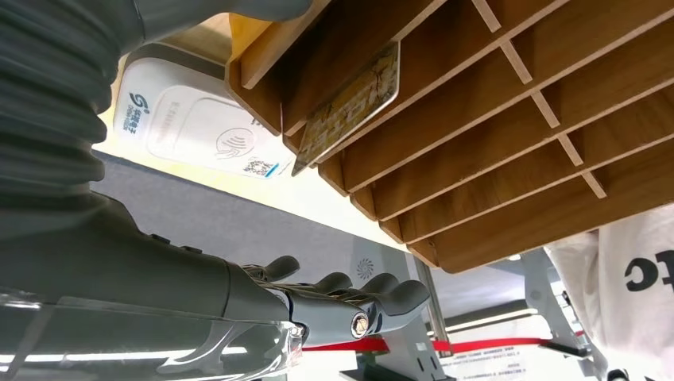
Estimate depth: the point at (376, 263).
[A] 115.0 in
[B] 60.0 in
[B]
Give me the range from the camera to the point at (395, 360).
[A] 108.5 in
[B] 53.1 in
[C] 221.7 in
[B]
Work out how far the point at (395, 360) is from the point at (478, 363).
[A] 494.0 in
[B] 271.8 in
[B]
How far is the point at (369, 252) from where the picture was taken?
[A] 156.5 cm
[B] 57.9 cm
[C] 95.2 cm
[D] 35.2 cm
[A]
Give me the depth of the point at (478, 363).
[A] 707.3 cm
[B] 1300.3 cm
[A]
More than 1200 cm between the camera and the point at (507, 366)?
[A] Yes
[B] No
[B]
